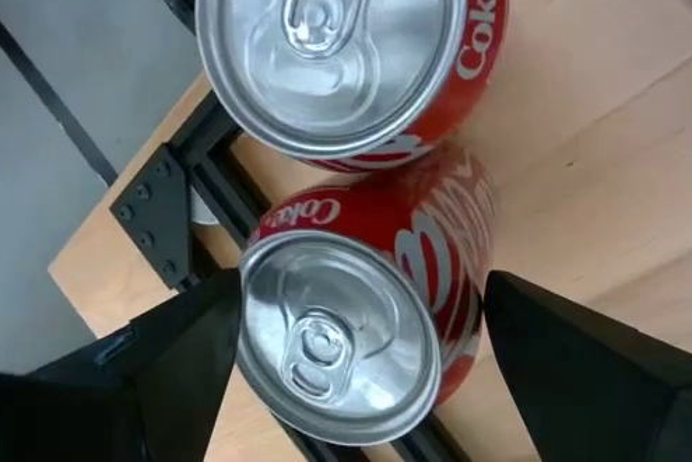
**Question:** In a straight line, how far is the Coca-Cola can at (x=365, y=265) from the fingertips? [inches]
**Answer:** 0.6 inches

